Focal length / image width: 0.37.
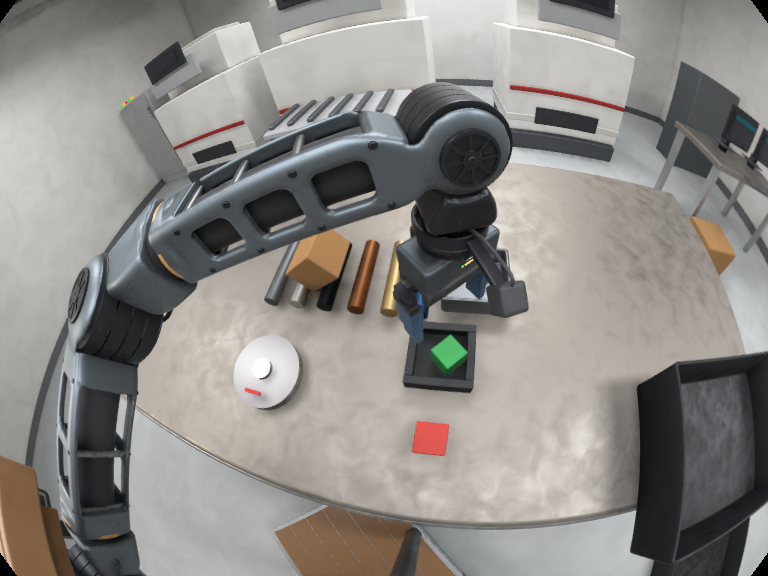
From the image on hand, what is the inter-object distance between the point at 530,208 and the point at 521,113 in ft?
7.11

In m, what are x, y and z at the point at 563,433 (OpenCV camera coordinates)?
(0.314, 0.255, 0.376)

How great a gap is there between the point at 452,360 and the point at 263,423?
380mm

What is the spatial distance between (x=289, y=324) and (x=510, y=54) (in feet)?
8.63

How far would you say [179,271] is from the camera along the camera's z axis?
18.4 centimetres

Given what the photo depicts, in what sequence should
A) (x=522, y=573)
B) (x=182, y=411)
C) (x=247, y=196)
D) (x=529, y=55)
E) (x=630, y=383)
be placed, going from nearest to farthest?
1. (x=247, y=196)
2. (x=630, y=383)
3. (x=182, y=411)
4. (x=522, y=573)
5. (x=529, y=55)

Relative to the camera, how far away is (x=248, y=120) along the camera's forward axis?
94.15 inches

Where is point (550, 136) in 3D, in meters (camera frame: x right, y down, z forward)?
(1.611, -1.466, 2.114)

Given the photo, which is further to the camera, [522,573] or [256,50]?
[256,50]

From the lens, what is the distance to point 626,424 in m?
0.35

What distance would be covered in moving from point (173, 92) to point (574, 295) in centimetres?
421.2

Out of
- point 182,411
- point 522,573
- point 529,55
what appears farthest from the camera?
point 529,55

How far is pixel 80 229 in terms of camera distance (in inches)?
85.07

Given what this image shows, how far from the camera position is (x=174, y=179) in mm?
3480

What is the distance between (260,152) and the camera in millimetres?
186

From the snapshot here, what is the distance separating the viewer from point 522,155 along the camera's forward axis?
2238mm

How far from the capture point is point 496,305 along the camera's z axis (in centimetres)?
19.4

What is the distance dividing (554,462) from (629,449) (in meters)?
0.17

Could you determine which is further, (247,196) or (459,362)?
(459,362)

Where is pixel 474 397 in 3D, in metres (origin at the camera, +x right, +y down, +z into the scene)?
(0.158, 0.192, 0.450)

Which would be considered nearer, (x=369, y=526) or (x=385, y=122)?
(x=385, y=122)

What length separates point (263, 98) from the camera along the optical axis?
8.284 ft

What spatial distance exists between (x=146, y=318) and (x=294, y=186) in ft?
0.68
